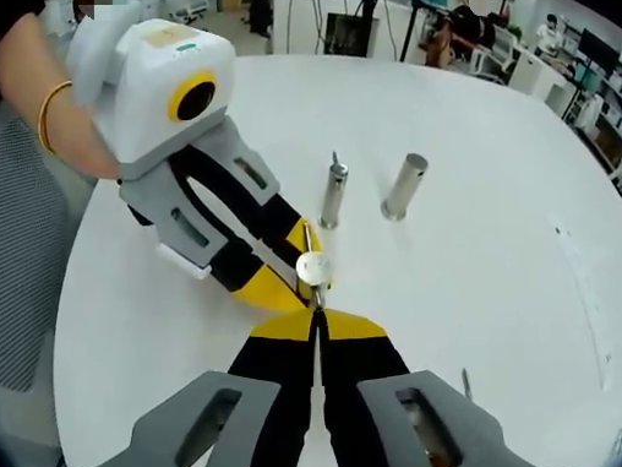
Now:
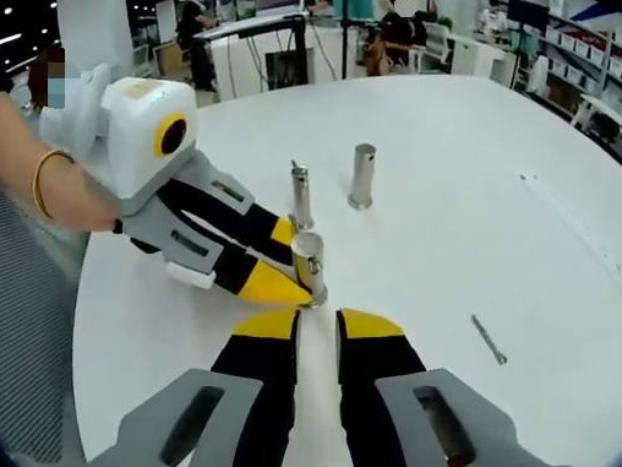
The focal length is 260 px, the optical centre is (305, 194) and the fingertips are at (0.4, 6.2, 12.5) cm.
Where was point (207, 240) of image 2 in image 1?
[211, 228]
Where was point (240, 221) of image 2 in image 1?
[257, 211]
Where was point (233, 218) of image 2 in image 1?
[249, 206]
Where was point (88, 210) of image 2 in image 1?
[91, 159]
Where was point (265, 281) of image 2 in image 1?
[264, 286]
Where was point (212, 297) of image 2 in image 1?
[208, 287]
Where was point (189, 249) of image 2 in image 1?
[187, 234]
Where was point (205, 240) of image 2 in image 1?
[208, 228]
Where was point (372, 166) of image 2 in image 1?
[417, 182]
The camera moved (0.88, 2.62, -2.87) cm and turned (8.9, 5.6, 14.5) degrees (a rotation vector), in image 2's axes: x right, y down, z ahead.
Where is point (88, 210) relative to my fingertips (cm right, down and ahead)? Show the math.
In image 1: (91, 159)
Lens distortion: too large to triangulate
Depth by eye ≈ 13.1 cm
Right of the camera ≈ -14.8 cm
Down from the camera ≈ 1.0 cm
Offset = (right, down, depth) − fingertips = (-14.8, 1.0, 13.1) − (0.4, 6.2, 12.5) = (-15.2, -5.2, 0.6) cm
Between the fingers? no
